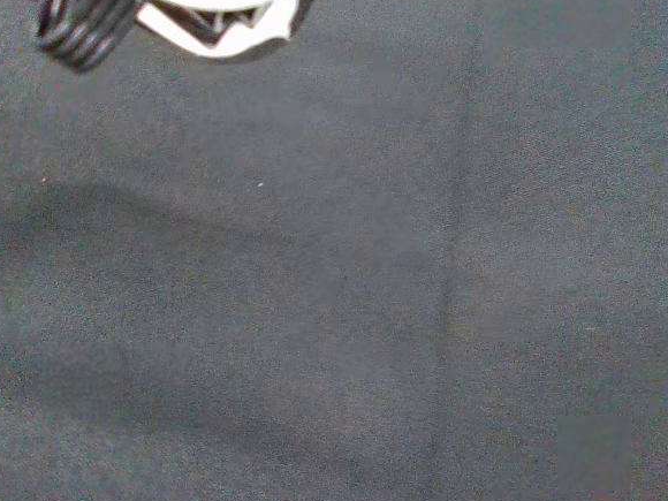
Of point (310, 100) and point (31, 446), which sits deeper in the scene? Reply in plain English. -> Point (310, 100) sits farther back.
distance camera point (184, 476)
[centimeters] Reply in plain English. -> Somewhere near 18.4 cm.
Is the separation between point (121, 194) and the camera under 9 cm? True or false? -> false
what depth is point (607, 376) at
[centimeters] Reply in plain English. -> Close to 21.8 cm.
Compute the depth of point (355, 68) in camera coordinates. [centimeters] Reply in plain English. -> I'd say 25.9 cm.
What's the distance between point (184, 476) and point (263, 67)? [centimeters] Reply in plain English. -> That's roughly 14.2 cm.
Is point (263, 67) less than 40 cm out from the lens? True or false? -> true
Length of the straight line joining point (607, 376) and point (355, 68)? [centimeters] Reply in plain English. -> Around 13.7 cm.
